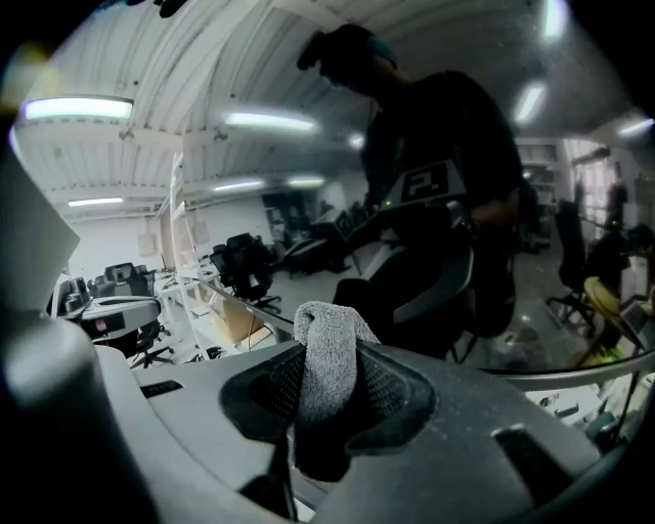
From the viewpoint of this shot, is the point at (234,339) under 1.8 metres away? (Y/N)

Y

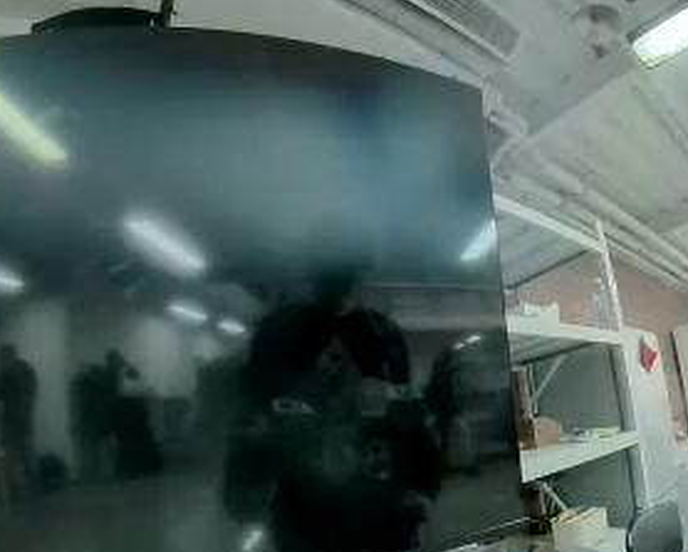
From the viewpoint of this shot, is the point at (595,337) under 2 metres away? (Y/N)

Y

